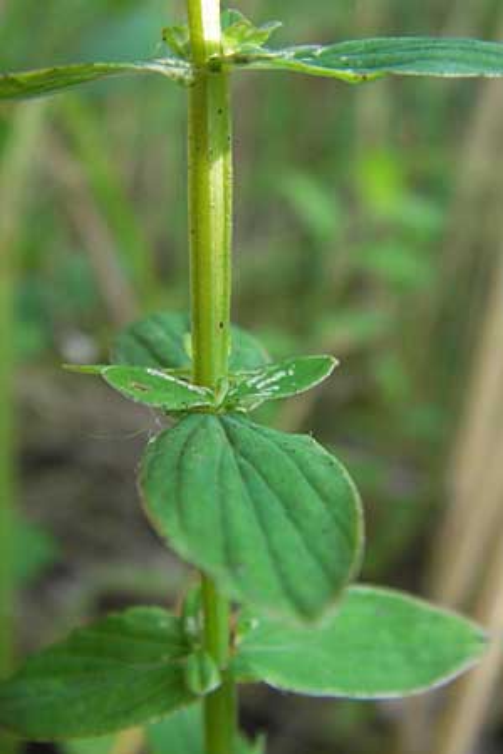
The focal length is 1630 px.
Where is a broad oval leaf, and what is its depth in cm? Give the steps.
Location: (362, 647)
Edges: (235, 661), (483, 637)
Span in the image = sqrt((483 - 235)^2 + (661 - 637)^2) = 249 px
Real span: about 2.8 cm
Depth = focal length * real span / span in the image = 1630 * 2.8 / 249 = 18.3 cm
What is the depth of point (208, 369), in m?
0.158
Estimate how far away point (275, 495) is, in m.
0.143
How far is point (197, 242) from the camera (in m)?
0.154
